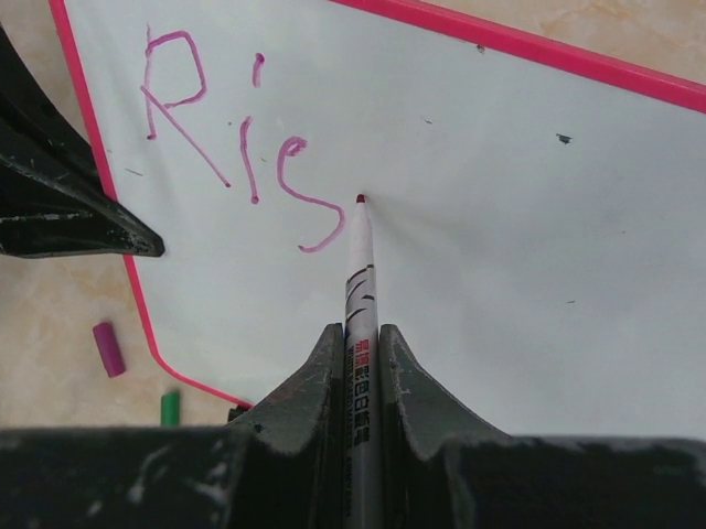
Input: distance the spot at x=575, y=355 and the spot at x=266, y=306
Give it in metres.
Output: Around 0.153 m.
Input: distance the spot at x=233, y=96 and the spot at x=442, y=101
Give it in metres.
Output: Around 0.078 m.
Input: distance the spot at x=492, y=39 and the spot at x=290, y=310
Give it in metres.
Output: Around 0.162 m.
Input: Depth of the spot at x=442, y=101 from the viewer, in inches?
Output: That's 5.9 in.
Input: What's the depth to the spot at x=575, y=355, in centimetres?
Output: 19.8 cm or so.
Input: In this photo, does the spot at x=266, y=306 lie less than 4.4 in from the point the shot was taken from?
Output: No
